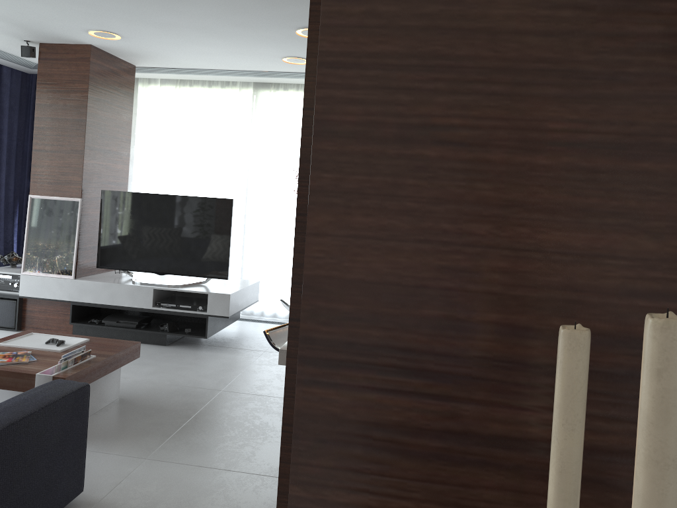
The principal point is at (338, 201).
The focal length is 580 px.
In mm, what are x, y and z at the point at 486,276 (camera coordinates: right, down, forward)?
(121, 60, 474)

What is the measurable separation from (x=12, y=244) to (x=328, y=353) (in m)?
7.20

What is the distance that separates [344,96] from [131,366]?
4377 millimetres

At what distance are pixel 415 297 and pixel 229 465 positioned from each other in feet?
9.06

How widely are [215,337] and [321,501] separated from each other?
514cm

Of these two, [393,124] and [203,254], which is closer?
[393,124]

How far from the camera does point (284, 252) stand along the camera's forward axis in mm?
6359

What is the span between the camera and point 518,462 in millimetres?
470

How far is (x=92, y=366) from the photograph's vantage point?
3230 millimetres

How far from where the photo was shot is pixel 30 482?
2132 mm

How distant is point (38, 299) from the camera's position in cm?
515

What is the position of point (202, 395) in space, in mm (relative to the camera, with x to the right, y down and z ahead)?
(-893, 1274, 3838)

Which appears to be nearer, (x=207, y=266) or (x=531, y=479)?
(x=531, y=479)

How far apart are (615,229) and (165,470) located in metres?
2.85

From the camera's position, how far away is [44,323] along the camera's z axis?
5.14 metres

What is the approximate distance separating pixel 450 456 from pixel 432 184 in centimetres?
22

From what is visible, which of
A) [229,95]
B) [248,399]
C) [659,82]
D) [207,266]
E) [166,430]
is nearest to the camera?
[659,82]

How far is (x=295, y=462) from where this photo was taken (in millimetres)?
497

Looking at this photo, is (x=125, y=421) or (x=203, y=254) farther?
(x=203, y=254)

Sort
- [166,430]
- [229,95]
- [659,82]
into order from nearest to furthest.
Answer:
1. [659,82]
2. [166,430]
3. [229,95]

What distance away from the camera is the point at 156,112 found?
6600 millimetres

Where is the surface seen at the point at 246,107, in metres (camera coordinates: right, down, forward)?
(-1.02, -1.04, 6.44)

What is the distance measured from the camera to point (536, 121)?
47 centimetres
